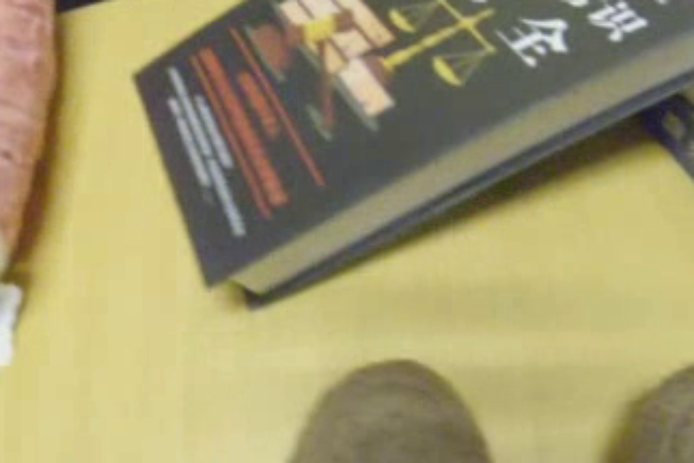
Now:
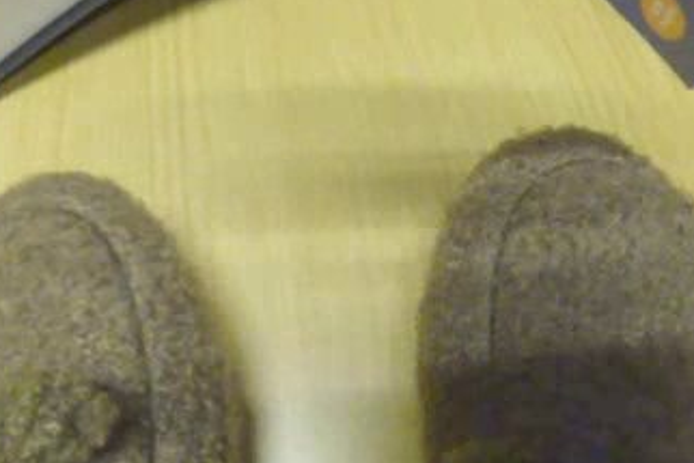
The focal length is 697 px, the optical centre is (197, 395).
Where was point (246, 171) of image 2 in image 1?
[501, 364]
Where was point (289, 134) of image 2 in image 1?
[528, 338]
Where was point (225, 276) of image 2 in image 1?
[491, 438]
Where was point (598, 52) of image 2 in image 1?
out of view
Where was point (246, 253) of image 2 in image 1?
[504, 422]
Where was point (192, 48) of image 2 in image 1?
[456, 262]
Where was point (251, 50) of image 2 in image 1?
[497, 268]
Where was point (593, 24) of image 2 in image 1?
out of view
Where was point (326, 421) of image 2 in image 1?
out of view
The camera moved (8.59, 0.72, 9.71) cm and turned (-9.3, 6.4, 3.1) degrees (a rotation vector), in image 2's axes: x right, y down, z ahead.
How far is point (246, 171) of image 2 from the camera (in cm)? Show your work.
In image 1: (501, 364)
Lens distortion: too large to triangulate
Estimated depth ≈ 19.8 cm
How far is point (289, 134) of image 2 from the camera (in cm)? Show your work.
In image 1: (528, 338)
Lens distortion: too large to triangulate
Estimated depth ≈ 19.7 cm
